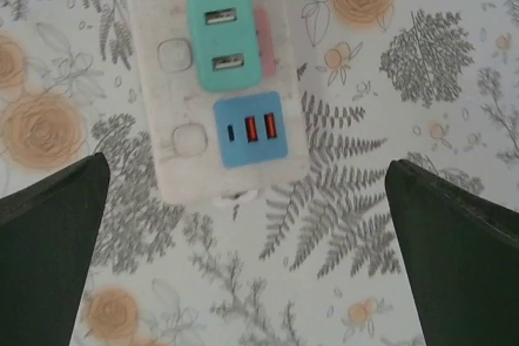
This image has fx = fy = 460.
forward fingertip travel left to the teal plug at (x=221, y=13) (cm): 7
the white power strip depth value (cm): 23
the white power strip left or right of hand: left
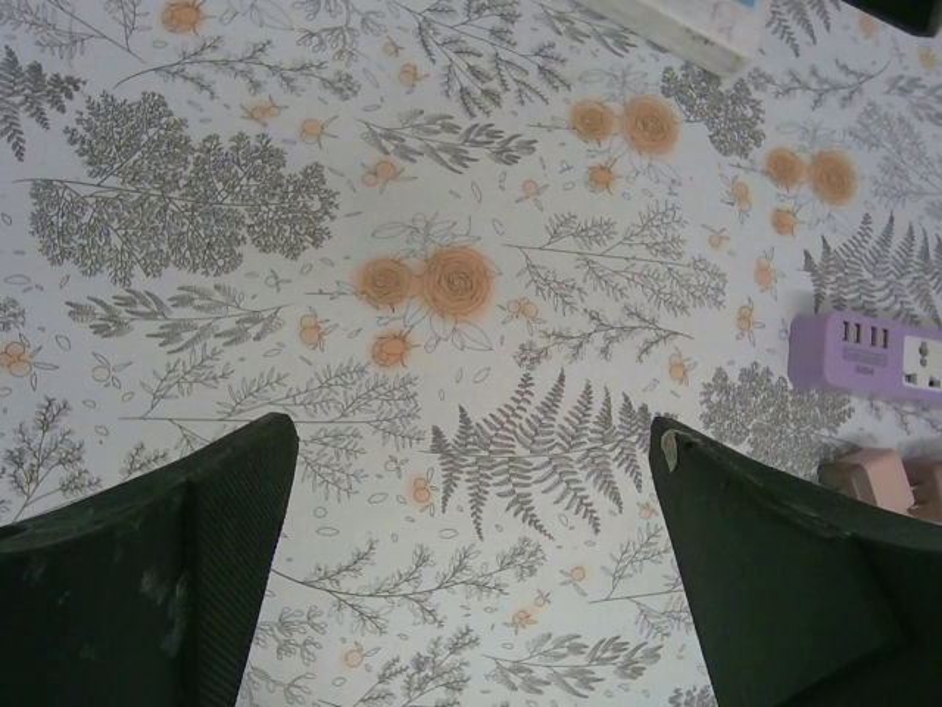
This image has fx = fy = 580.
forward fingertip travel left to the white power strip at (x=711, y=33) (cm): 31
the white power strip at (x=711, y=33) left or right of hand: right
